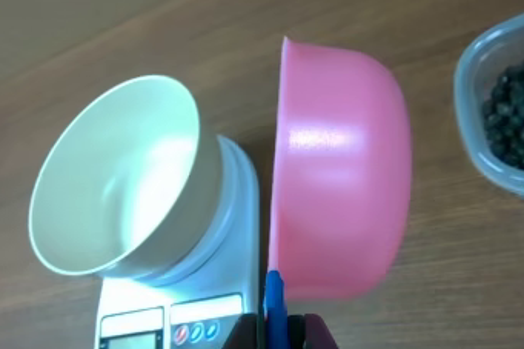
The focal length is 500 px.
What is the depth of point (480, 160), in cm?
27.3
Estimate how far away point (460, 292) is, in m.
0.315
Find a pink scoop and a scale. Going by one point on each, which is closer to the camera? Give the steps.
Pink scoop: pixel (340, 203), depth ≈ 10.2 cm
Scale: pixel (169, 311), depth ≈ 38.8 cm
Comparison: 10.2 < 38.8
Closer to the camera: pink scoop
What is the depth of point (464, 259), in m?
0.324
